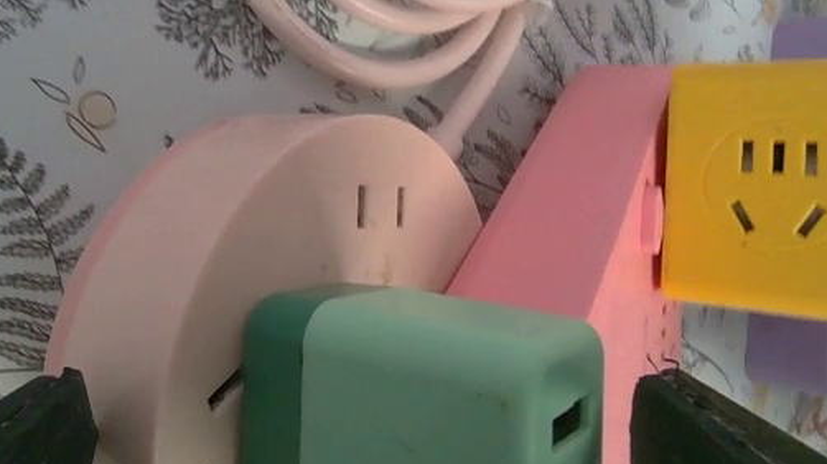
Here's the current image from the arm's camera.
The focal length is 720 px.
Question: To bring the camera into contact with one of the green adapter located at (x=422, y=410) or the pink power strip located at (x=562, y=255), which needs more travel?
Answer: the pink power strip

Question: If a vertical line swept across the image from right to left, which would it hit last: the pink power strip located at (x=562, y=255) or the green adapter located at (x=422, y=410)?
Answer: the green adapter

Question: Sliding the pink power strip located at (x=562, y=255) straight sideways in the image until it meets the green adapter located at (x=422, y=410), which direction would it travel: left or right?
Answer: left

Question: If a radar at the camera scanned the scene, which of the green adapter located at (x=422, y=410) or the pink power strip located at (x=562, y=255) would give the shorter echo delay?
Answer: the green adapter

